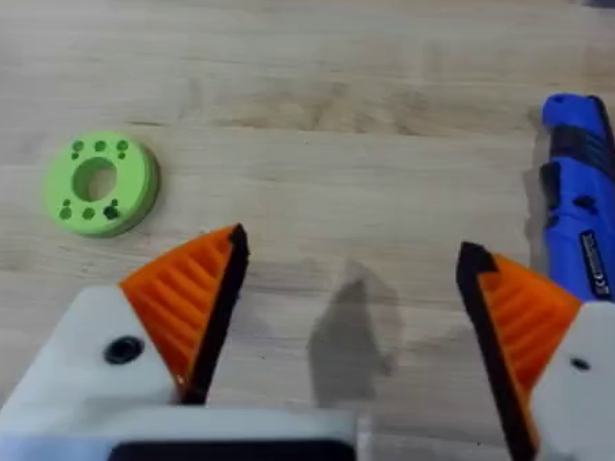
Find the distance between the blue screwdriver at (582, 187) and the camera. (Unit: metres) 0.326 m.
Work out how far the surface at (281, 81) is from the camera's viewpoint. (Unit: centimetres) 42.8 cm.
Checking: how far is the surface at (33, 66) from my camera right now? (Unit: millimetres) 476 mm.
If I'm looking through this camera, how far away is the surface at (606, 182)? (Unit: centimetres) 32.5 cm.
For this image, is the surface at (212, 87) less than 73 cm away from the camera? Yes.
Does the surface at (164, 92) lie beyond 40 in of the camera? No.
